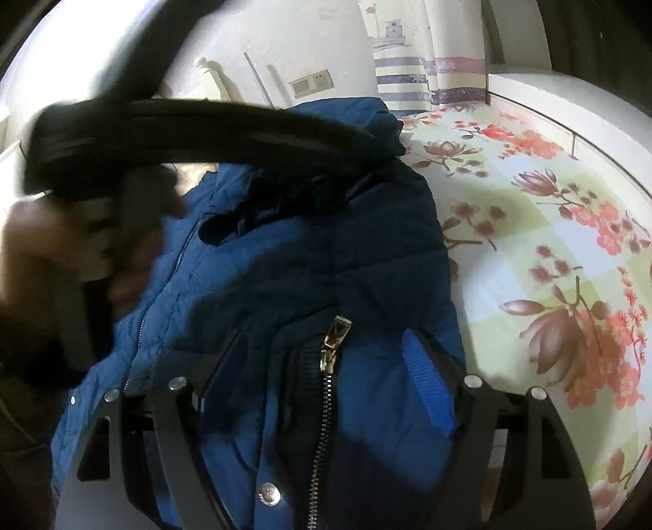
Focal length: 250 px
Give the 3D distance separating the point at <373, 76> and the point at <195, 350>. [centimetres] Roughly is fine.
Roughly 113 centimeters
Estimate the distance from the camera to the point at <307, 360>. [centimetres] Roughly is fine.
Roughly 12 centimeters
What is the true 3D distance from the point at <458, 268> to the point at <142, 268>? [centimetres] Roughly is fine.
Roughly 18 centimeters
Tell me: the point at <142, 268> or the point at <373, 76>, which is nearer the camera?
The point at <142, 268>
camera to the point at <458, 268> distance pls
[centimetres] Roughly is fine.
Roughly 14 centimeters
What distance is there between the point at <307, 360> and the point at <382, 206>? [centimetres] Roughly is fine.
Roughly 12 centimeters
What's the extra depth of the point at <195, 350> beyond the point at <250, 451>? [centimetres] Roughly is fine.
Roughly 5 centimeters
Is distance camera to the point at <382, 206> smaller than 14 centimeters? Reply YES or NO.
NO
